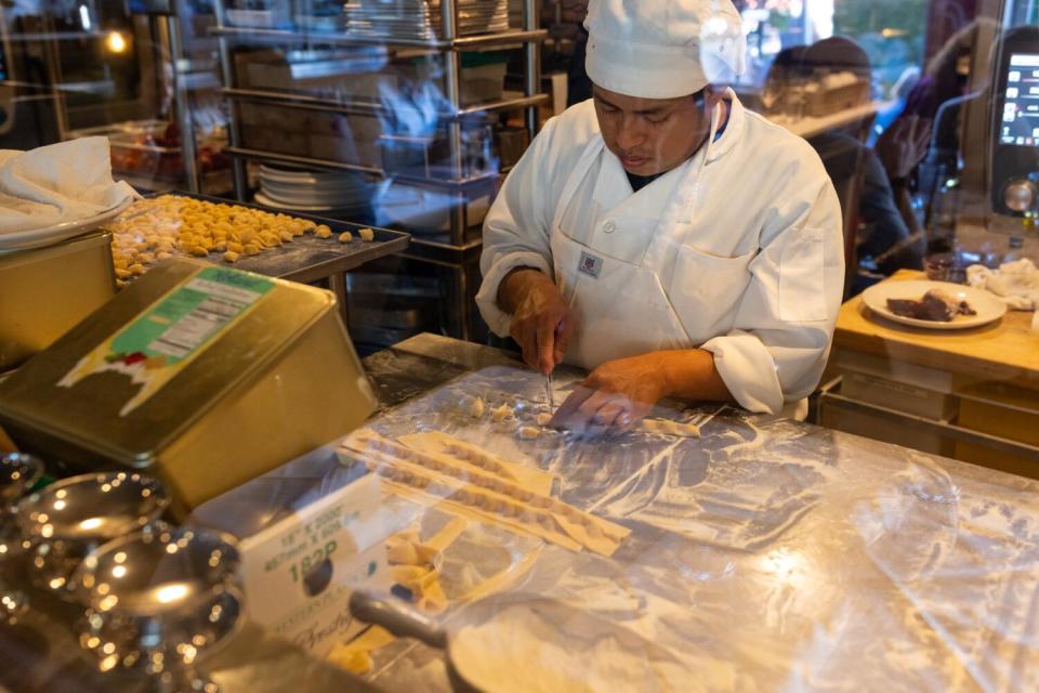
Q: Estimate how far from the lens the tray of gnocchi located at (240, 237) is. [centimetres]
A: Roughly 215.3 cm from the viewpoint.
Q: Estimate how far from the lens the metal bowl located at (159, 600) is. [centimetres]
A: Roughly 131.0 cm from the viewpoint.
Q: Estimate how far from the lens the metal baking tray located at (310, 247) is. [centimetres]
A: Roughly 219.5 cm from the viewpoint.
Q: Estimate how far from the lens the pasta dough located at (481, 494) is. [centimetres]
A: Roughly 167.8 cm from the viewpoint.
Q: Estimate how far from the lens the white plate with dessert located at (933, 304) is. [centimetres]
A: Roughly 266.2 cm from the viewpoint.
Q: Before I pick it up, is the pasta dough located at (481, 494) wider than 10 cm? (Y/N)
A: N.
